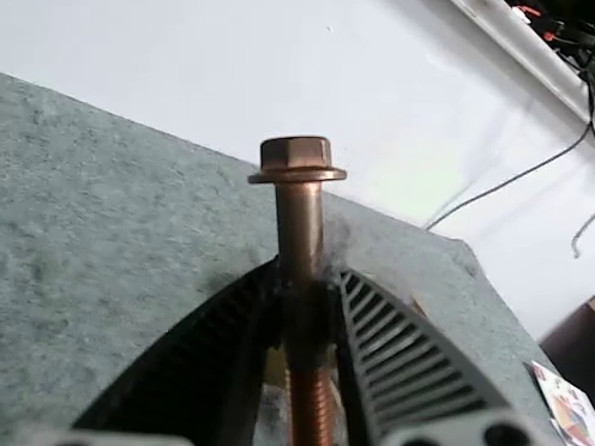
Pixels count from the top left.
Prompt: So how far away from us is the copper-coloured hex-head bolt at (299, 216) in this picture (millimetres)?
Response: Around 111 millimetres

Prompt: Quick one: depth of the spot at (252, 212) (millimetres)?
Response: Around 465 millimetres

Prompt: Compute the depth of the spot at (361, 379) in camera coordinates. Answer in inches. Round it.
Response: Around 4 inches

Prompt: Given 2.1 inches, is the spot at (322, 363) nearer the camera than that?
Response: No

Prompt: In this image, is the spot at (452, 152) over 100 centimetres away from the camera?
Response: No

